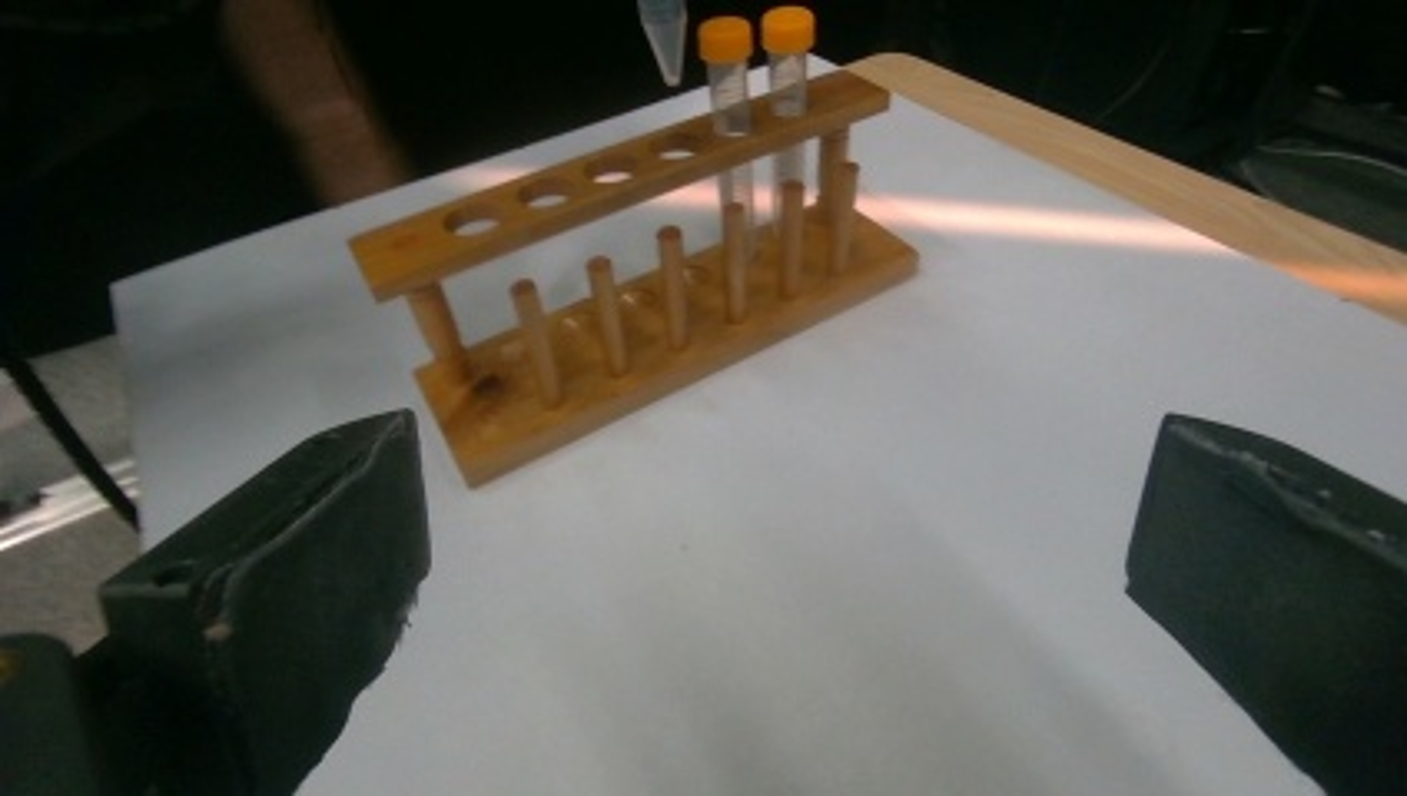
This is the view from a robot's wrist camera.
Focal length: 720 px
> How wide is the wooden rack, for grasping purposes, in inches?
4.1 inches
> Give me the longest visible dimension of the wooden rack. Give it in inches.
7.8 inches
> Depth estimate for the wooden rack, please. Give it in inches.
12.1 inches
